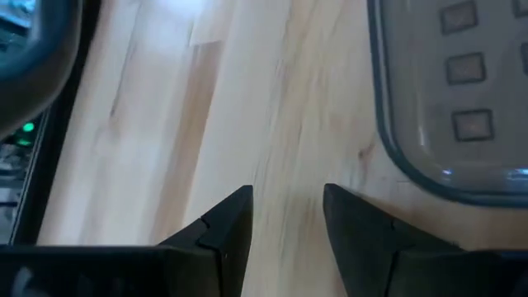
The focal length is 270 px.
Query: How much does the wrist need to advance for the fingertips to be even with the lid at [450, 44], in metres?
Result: 0.007 m
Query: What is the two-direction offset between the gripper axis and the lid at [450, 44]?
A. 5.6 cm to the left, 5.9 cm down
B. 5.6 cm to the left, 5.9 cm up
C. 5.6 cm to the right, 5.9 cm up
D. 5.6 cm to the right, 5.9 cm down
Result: C
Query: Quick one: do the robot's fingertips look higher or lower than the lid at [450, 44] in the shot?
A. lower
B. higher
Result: A
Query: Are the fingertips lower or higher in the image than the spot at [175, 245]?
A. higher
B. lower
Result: A
